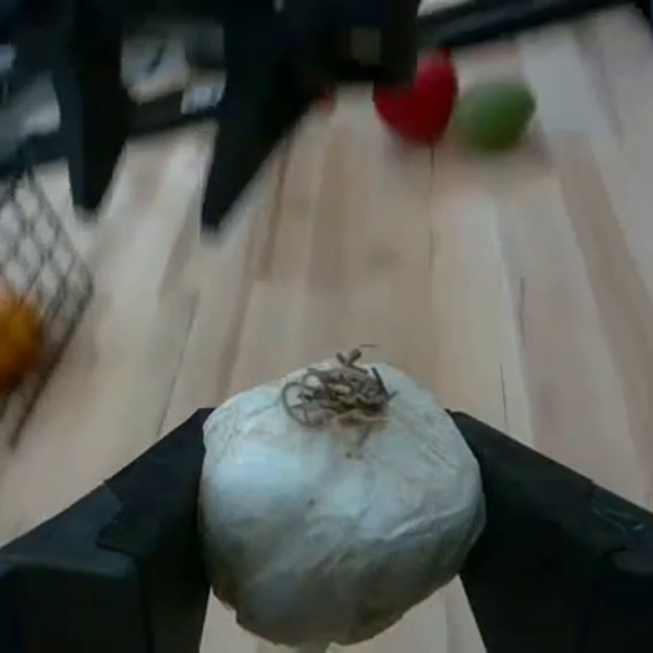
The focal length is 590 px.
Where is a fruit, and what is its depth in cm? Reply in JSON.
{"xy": [414, 106], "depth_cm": 45.6}
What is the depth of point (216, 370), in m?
0.398
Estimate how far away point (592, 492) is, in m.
0.073
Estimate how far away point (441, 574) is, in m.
0.079
